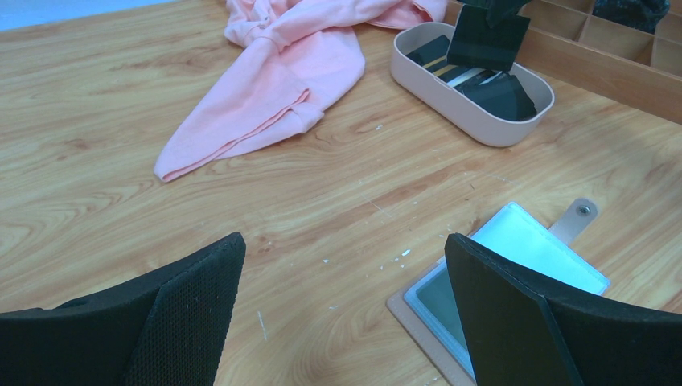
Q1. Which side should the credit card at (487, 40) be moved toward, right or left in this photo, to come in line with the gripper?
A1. left

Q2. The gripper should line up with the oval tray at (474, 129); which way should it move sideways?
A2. right

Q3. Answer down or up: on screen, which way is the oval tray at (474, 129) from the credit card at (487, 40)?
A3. down

